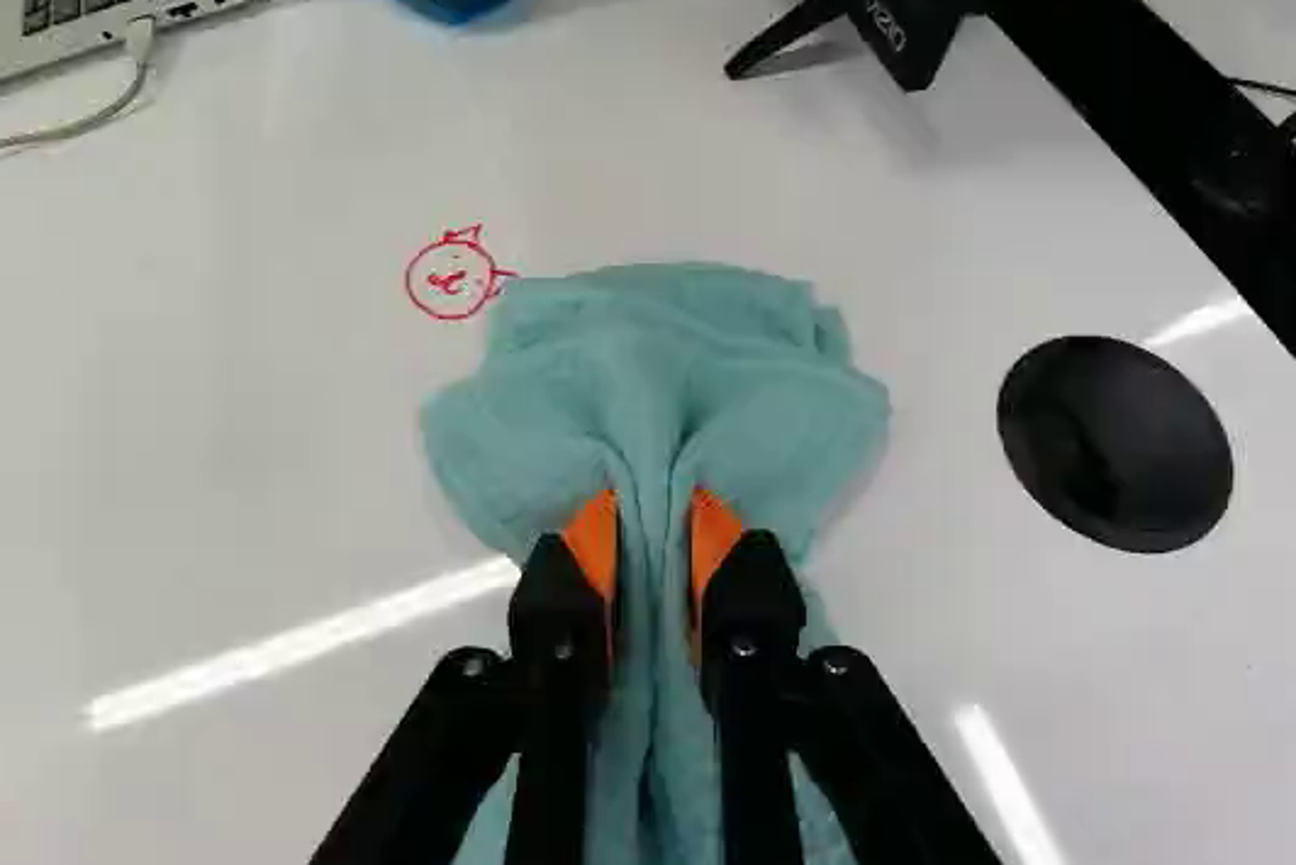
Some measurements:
Query: With the camera at the origin and axes x right, y down, z forward, what are the coordinates of the black disc in meters?
Result: (0.182, 0.010, 0.226)
Query: In the camera's frame, with x right, y down, z forward, what is the (x, y, z) position of the red doodle in meters?
Result: (-0.085, -0.064, 0.262)
